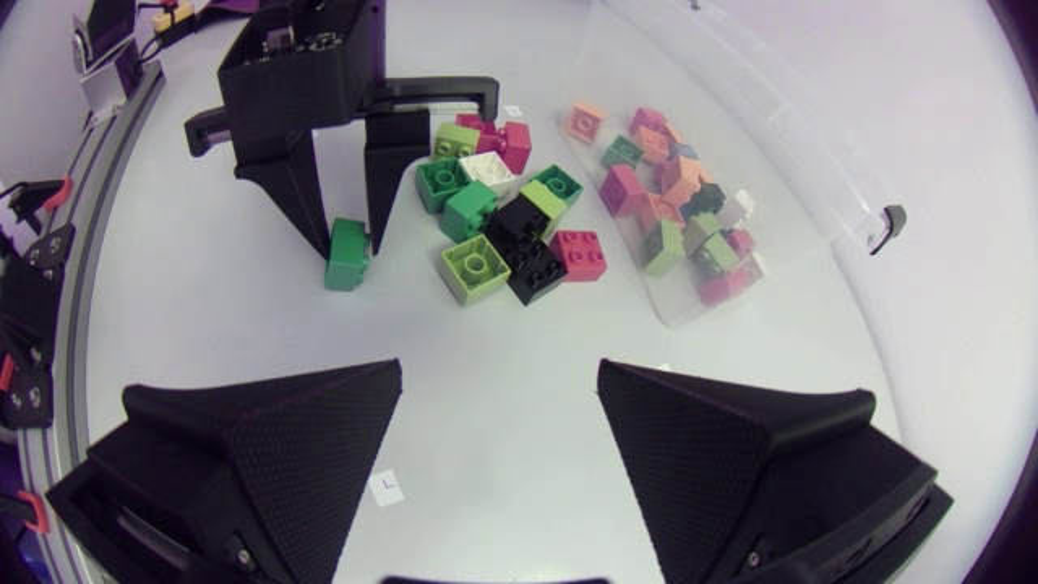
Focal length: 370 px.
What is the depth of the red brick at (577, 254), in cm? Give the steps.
Real size ≈ 3.5 cm
Endpoints: (577, 231), (577, 281)
Apparent size = 281 − 231 = 50 px
Depth = focal length × real size / apparent size = 370 × 3.5 / 50 = 25.9 cm
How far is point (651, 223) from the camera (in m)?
0.257
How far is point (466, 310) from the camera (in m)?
0.230
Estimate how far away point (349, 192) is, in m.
0.254
